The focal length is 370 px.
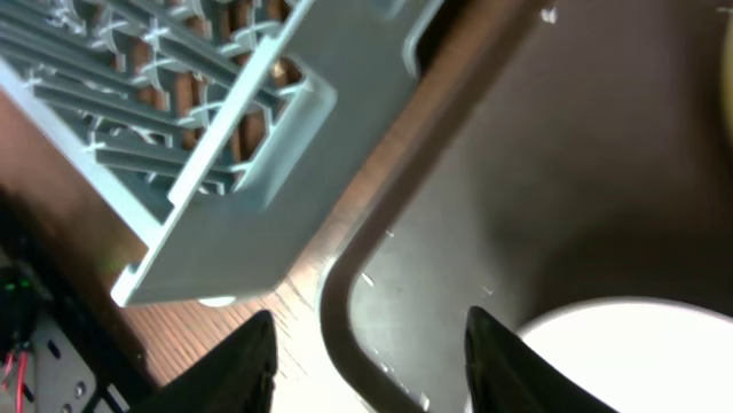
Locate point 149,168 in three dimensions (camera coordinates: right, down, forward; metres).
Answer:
(-0.099, -0.017, 0.172)

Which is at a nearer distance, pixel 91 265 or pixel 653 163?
pixel 653 163

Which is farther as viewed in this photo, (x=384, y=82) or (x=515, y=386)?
(x=384, y=82)

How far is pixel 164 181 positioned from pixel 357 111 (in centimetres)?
15.4

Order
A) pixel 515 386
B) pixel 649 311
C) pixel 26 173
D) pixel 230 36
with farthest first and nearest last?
pixel 26 173 > pixel 230 36 > pixel 649 311 > pixel 515 386

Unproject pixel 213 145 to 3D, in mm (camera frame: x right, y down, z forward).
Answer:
(-48, -19, 120)

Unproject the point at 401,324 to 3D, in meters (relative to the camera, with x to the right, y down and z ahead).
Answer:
(0.020, 0.062, 0.195)

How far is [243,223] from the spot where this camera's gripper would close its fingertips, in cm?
8.1

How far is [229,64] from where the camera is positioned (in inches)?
6.80

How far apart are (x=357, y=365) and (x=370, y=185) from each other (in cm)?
9.8

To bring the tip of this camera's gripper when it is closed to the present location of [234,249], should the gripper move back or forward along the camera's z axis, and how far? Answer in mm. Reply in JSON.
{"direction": "forward", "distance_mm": 65}

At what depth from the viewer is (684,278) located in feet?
0.511

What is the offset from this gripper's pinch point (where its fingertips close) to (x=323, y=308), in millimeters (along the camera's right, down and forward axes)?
(-21, 21, 107)

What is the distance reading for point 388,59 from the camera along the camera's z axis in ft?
0.527

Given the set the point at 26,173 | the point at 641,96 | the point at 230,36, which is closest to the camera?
the point at 641,96

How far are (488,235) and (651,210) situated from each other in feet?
0.226

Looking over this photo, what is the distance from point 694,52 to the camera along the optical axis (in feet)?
0.522

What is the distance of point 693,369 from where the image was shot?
140mm

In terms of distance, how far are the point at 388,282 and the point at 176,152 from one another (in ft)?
0.420

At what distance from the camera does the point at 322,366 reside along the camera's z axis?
0.210 metres

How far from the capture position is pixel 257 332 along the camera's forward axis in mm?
83

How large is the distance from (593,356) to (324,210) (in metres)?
0.141

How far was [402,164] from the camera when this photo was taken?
7.70 inches

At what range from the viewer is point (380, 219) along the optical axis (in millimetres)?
198

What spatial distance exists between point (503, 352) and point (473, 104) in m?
0.145

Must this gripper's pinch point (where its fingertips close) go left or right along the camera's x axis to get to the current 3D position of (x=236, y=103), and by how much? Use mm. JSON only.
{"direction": "left", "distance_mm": 40}

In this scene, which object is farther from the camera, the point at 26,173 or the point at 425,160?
the point at 26,173
